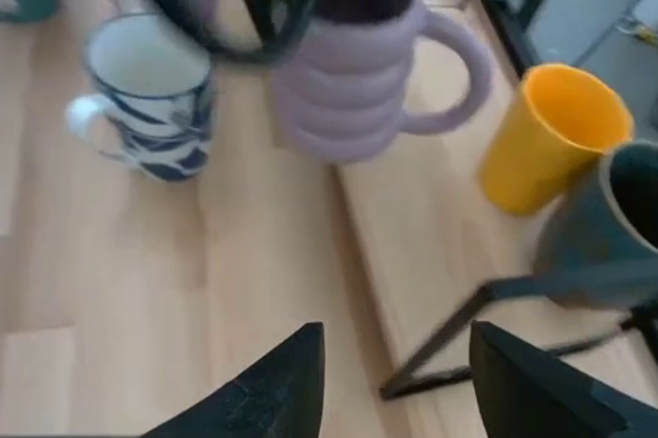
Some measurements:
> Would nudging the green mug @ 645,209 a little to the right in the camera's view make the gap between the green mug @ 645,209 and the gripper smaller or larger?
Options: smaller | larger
larger
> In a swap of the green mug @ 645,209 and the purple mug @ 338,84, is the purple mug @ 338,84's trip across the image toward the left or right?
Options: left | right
right
